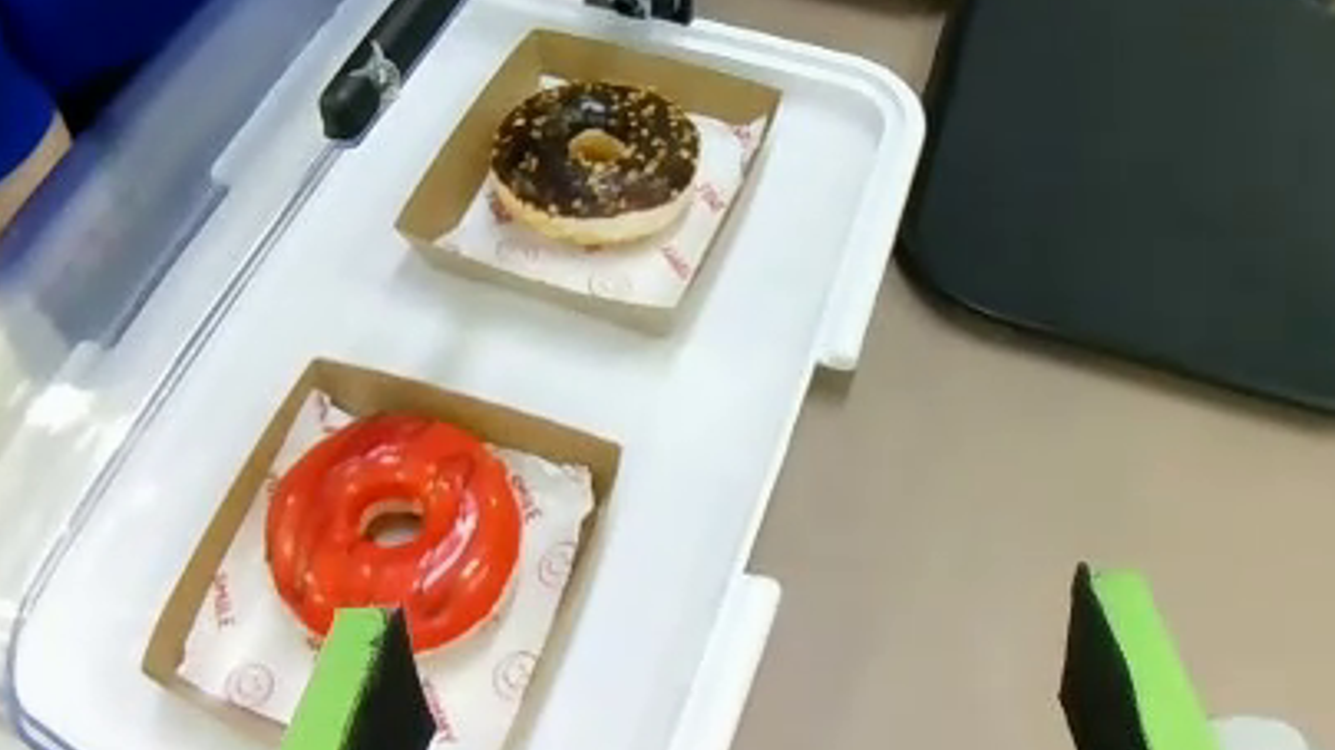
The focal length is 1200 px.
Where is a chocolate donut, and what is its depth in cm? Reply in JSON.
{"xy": [596, 163], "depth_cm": 53.3}
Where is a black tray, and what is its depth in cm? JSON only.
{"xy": [1161, 170], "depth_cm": 57.0}
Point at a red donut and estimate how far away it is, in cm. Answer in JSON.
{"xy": [391, 467], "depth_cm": 41.4}
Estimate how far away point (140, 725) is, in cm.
38.0
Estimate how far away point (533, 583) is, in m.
0.42
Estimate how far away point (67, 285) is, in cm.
35.2
